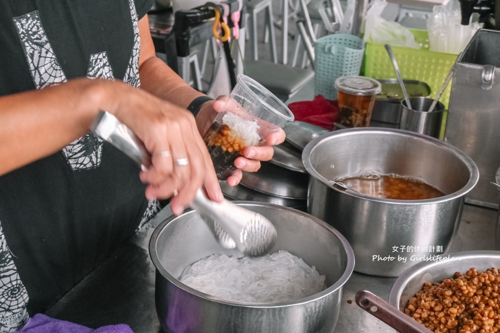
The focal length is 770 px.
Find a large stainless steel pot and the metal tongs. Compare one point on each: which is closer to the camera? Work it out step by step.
Large stainless steel pot: at (389, 217), depth ~ 102.1 cm
Metal tongs: at (210, 211), depth ~ 89.6 cm
Comparison: 89.6 < 102.1
Closer to the camera: metal tongs
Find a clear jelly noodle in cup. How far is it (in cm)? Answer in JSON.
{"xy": [243, 123], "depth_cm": 98.9}
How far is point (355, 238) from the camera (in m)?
1.05
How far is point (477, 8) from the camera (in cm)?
145.6
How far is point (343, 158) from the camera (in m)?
1.24
